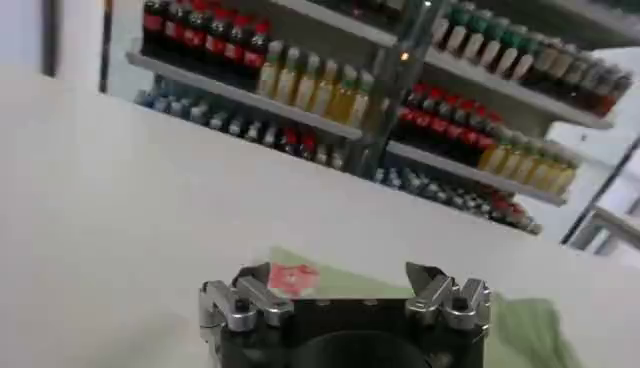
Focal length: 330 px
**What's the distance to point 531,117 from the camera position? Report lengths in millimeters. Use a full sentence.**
Looking through the camera, point 531,117 is about 1663 millimeters away.

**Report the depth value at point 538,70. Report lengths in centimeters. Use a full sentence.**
The camera sees point 538,70 at a depth of 128.9 centimeters.

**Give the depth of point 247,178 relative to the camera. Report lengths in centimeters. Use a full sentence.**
Looking through the camera, point 247,178 is about 45.9 centimeters away.

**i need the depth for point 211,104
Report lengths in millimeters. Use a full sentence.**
In camera coordinates, point 211,104 has a depth of 1386 millimeters.

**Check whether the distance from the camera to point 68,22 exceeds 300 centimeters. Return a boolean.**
False

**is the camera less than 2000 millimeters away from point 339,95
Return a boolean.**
True

